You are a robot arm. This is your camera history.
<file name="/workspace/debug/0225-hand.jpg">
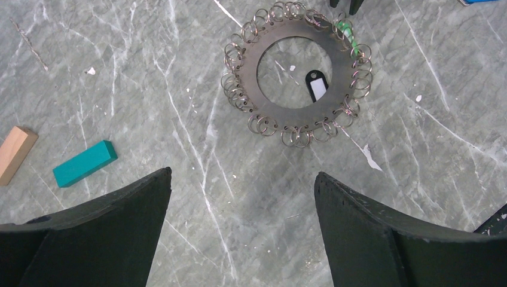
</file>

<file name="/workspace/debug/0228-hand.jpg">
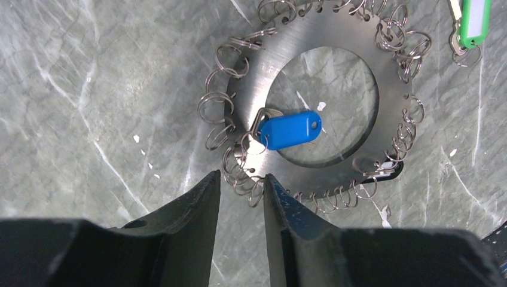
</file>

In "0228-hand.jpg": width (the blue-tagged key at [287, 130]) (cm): 2.2
